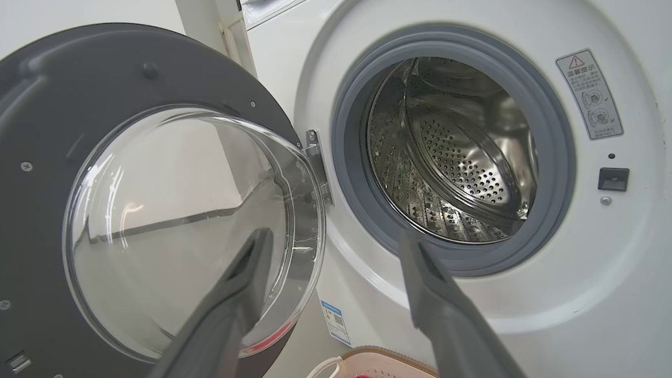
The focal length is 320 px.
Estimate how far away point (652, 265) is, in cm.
26.6
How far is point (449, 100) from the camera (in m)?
0.663
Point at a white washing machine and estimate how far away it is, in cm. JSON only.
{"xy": [551, 169], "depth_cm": 30.9}
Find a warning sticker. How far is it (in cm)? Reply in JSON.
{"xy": [577, 65], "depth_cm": 26.8}
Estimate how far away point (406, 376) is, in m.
0.507
